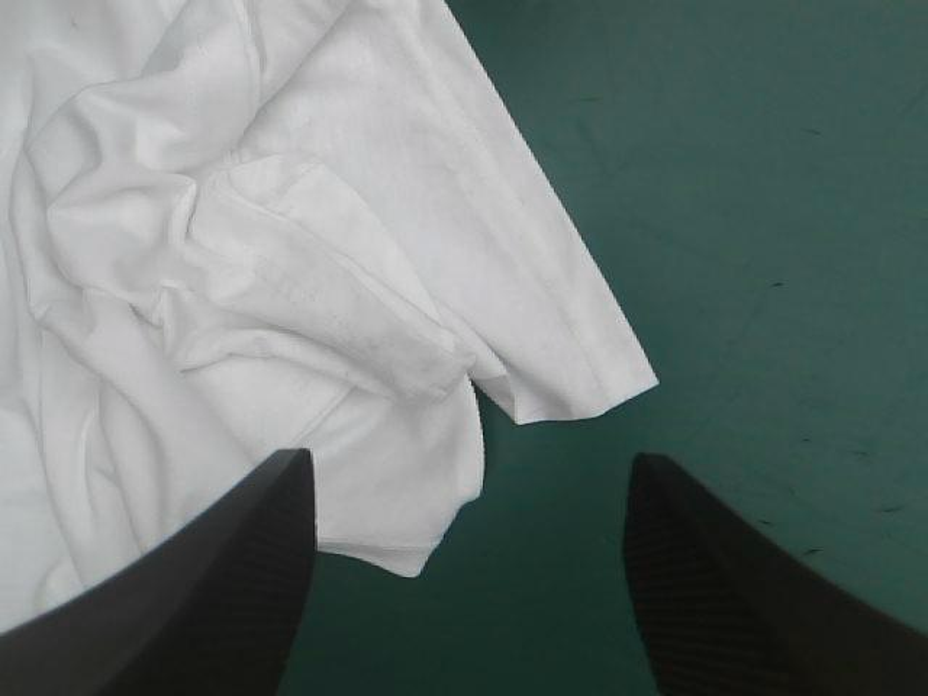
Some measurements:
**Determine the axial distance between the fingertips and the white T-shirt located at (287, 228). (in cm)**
15.4 cm

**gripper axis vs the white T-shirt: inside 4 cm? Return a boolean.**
false

